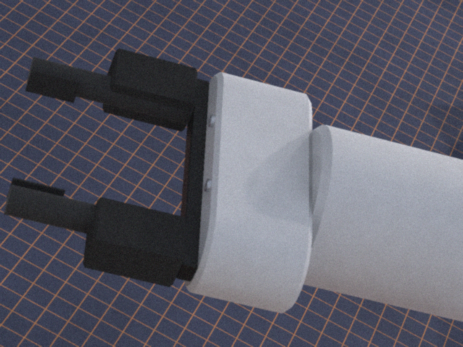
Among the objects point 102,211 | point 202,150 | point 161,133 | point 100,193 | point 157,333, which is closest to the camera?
point 102,211

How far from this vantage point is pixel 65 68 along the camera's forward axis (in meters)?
0.64

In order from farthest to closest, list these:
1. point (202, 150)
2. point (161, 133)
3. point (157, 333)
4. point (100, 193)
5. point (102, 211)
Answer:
1. point (161, 133)
2. point (100, 193)
3. point (157, 333)
4. point (202, 150)
5. point (102, 211)

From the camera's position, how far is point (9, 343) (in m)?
0.72

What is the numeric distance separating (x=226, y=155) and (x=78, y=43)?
32.1cm

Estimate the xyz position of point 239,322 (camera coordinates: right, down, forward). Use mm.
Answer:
(4, 70, 787)

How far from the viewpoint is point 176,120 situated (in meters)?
0.65

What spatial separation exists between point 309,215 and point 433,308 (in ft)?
0.22

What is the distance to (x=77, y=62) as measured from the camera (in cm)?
90.6

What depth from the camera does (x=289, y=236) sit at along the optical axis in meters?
0.60

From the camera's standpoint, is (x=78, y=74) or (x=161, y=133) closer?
(x=78, y=74)

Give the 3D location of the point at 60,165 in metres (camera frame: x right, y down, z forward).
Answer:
(-0.085, -0.004, 0.829)

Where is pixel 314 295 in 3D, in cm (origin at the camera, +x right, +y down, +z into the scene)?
(4.1, 6.0, 82.4)

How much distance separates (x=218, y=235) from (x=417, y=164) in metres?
0.09

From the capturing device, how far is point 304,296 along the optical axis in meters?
0.82

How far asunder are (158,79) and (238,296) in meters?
0.10

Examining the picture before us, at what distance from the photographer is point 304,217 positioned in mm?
609

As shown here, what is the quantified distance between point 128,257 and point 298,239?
6.2cm

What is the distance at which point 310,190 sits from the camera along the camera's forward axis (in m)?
0.62

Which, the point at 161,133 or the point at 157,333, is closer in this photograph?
the point at 157,333

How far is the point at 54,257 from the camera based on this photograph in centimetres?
77.3

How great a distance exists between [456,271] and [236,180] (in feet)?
0.30
